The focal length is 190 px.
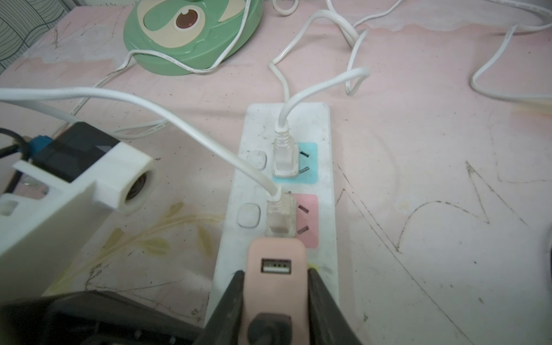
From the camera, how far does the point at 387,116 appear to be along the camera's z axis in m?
0.199

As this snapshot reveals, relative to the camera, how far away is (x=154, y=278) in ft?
0.508

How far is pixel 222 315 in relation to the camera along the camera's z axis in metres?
0.067

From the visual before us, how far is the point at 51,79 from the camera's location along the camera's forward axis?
11.60 inches

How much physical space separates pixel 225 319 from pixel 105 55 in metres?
0.415

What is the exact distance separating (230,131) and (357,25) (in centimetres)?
22.5

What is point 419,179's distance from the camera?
0.552 ft

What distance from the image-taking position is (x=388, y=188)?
0.168 meters

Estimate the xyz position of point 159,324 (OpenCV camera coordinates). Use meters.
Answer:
(-0.055, 0.067, 0.091)

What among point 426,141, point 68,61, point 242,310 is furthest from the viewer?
point 68,61

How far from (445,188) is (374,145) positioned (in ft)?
0.208

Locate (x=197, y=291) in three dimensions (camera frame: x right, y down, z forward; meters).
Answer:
(-0.060, 0.084, 0.148)

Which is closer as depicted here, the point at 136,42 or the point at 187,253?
the point at 187,253

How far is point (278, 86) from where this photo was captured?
0.232 m

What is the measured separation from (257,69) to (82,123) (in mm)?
193

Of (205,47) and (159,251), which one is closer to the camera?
(159,251)

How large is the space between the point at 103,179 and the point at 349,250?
0.161 meters

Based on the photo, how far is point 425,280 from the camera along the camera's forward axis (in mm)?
138

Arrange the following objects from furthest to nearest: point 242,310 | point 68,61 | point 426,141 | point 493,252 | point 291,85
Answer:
point 68,61, point 291,85, point 426,141, point 493,252, point 242,310

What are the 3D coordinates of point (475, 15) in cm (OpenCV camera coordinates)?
(26.0, -19.1, 25.3)

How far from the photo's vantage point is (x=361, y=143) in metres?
0.188

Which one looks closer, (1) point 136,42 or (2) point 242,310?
(2) point 242,310
